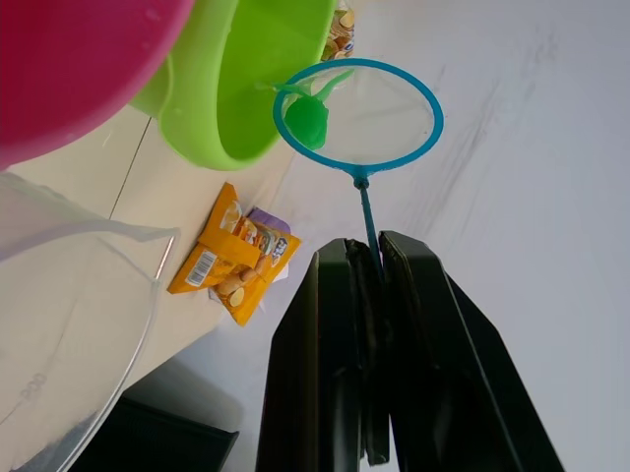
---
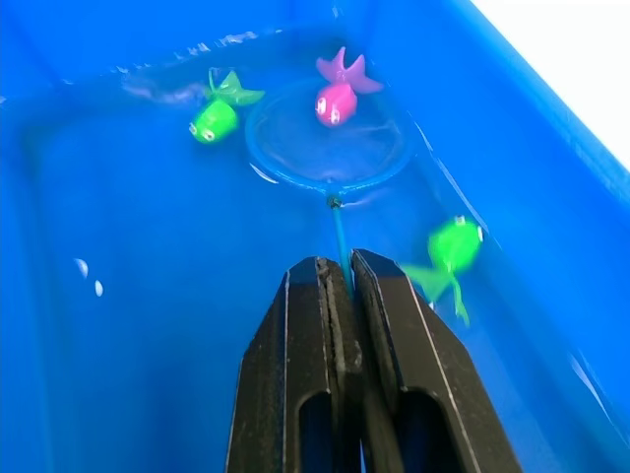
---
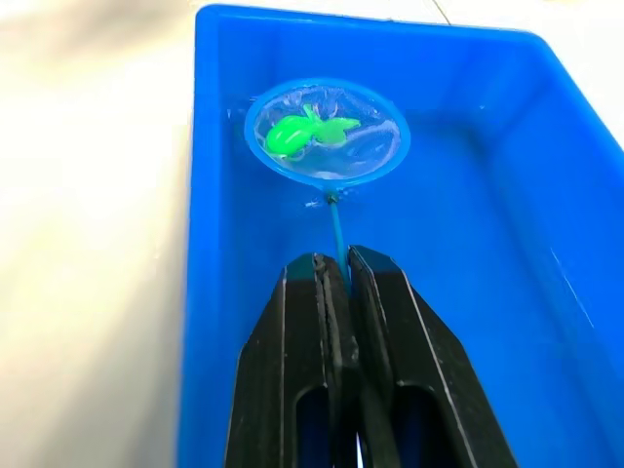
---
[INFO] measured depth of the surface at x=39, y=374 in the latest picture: 158mm
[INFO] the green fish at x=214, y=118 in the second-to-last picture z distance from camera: 162mm
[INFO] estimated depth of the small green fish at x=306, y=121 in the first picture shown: 175mm
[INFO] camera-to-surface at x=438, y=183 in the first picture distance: 673mm
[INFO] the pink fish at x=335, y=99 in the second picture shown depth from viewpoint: 168mm
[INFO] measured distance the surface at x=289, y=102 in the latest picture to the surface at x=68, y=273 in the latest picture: 133mm
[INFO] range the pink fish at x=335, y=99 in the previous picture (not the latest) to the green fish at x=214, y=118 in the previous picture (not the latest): 52mm
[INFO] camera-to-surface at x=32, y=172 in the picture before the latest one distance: 162mm
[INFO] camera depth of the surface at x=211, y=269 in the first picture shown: 482mm
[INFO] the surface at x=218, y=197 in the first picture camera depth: 479mm
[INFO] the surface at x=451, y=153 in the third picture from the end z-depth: 669mm
